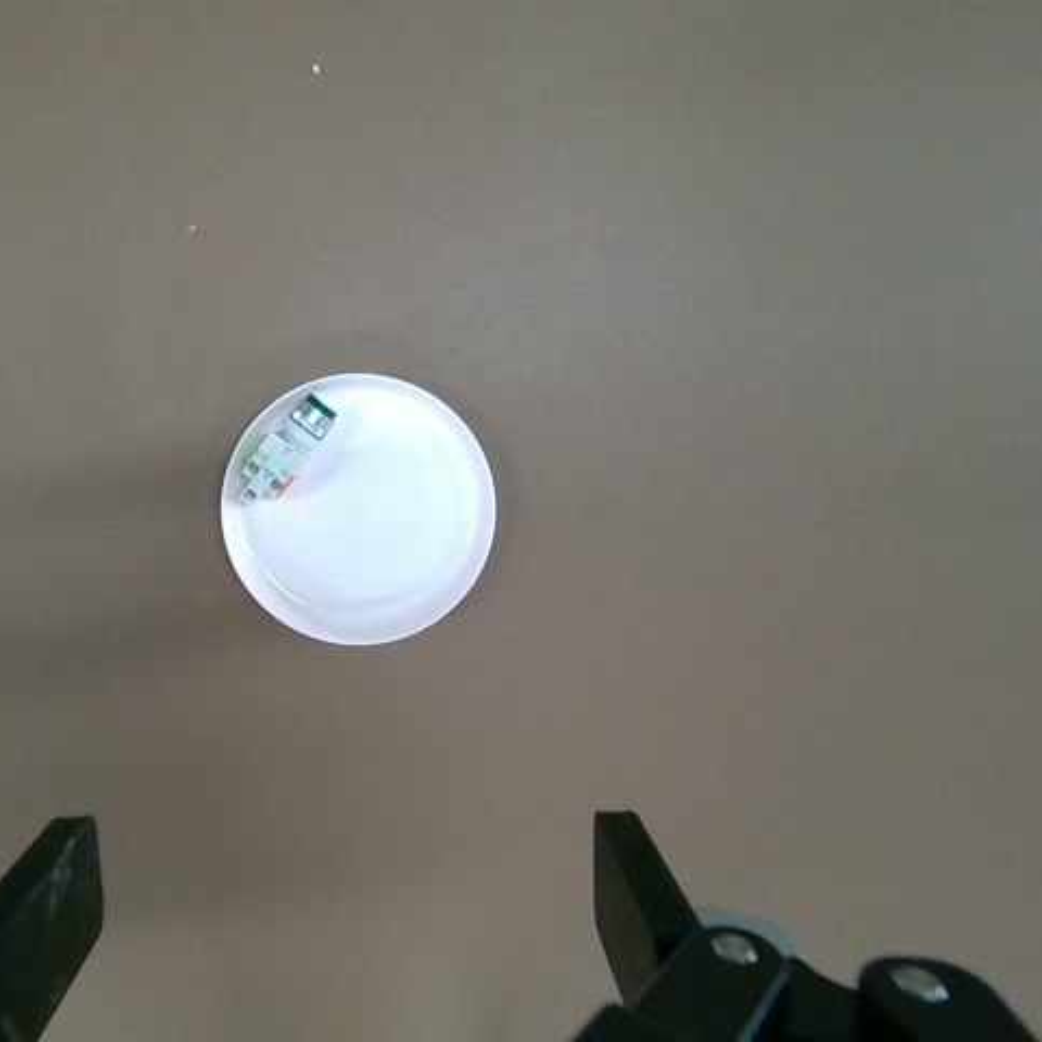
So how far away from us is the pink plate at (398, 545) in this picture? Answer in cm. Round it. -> roughly 59 cm
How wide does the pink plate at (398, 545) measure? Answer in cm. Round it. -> roughly 19 cm
